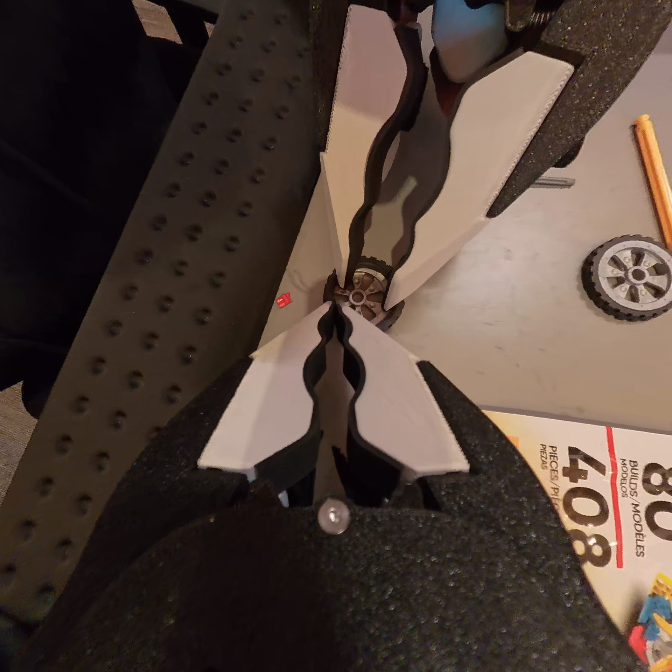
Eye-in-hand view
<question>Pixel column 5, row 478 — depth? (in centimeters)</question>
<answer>It's roughly 102 centimeters from the lens.</answer>
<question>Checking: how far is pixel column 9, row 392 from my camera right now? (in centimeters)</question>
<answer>Approximately 107 centimeters.</answer>
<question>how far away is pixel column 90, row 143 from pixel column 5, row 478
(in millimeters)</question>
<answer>Around 1498 millimeters, point to point.</answer>
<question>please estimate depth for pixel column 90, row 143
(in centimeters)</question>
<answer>Depth: 16 centimeters.</answer>
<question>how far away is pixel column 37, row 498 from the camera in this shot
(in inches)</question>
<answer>I'd estimate 6 inches.</answer>
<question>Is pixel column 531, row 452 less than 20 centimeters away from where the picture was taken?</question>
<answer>yes</answer>
